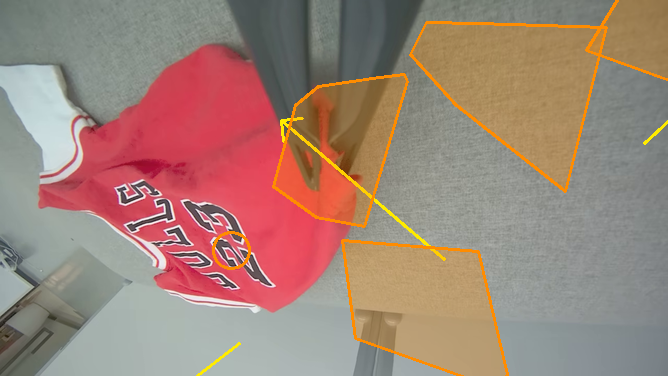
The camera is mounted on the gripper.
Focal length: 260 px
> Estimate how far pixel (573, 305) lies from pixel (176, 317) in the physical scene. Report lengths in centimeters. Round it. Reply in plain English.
Straight line: 91 cm.
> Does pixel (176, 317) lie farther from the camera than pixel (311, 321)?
Yes
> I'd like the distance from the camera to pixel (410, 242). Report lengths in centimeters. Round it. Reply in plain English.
The depth is 20 cm.
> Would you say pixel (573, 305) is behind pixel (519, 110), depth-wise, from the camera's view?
Yes
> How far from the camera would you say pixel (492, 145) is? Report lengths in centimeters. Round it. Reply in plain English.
I'd estimate 14 cm.
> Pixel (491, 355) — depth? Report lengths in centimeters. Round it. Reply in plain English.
Roughly 45 cm from the viewpoint.
